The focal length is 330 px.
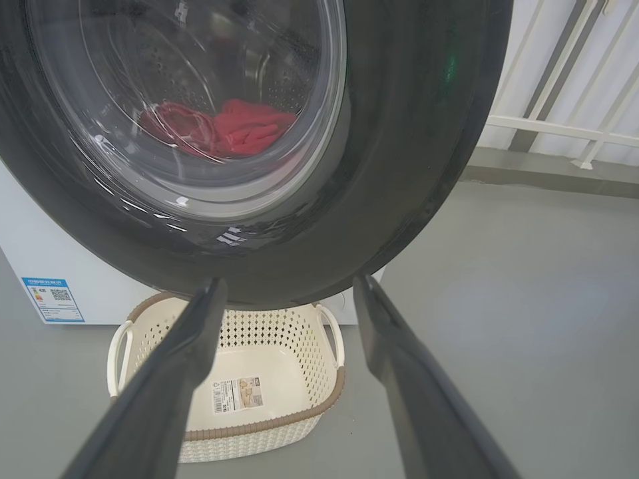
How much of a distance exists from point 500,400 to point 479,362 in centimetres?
7.9

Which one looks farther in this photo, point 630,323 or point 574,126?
point 574,126

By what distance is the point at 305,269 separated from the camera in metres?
0.324

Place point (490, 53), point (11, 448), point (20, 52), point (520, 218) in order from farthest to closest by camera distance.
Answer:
point (520, 218), point (11, 448), point (20, 52), point (490, 53)

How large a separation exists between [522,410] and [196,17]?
807 millimetres

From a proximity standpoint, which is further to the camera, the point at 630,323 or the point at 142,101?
the point at 630,323

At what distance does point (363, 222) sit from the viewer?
0.280 metres

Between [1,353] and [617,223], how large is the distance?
1.926 metres

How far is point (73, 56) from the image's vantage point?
0.342 metres

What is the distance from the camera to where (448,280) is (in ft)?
2.867

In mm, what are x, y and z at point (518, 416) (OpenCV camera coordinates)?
(358, 318, 589)

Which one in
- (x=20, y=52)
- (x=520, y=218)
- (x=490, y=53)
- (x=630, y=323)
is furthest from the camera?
(x=520, y=218)

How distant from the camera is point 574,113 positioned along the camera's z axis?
146.2cm

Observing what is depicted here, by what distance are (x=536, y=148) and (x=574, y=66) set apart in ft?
1.220

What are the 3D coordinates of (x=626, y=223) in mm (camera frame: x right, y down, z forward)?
(1208, -61, 1348)

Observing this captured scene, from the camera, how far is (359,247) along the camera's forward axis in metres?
0.293

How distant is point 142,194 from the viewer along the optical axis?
38.8 centimetres

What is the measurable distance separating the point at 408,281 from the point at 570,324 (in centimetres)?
39.0

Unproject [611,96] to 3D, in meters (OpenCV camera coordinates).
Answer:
(1.226, -0.602, 1.447)

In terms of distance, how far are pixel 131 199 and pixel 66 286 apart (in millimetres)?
243

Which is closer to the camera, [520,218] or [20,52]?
[20,52]

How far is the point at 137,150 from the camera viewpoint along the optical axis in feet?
1.345

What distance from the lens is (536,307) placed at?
845mm
